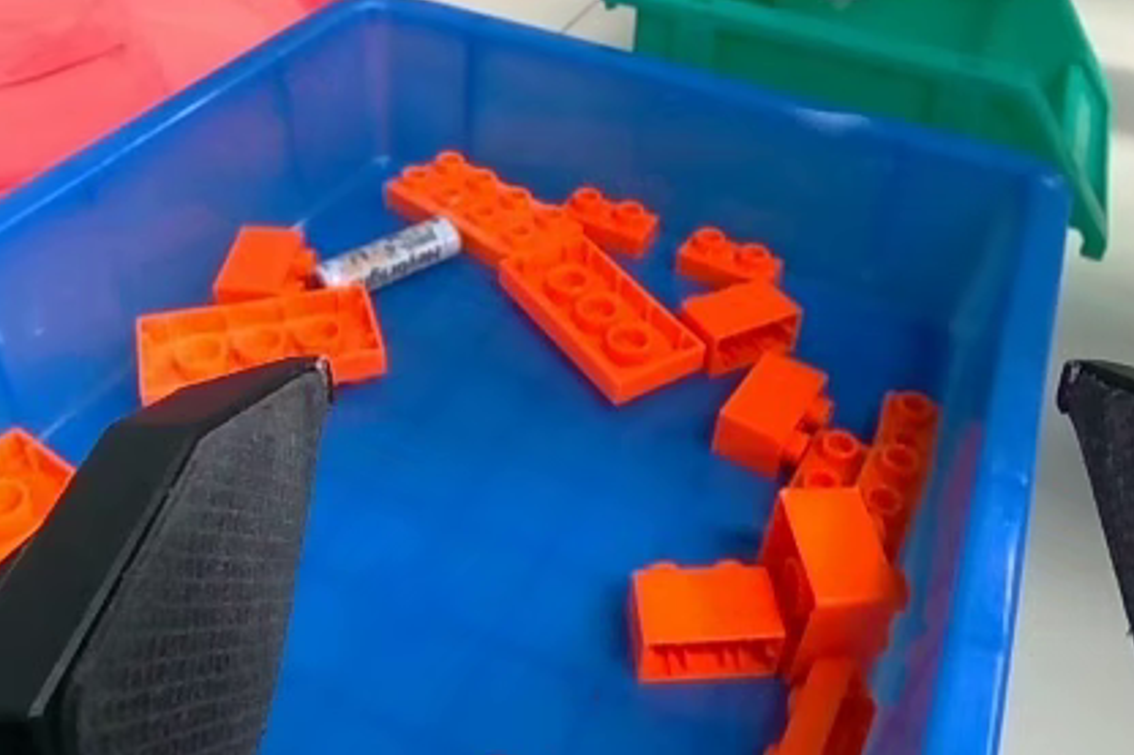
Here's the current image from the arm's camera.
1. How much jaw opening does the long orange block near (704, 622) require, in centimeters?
3 centimeters.
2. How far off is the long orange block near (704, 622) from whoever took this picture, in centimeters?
22 centimeters.
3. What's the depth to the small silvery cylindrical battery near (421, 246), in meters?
0.32 meters.
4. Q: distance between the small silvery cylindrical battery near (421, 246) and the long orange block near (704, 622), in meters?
0.15 meters.
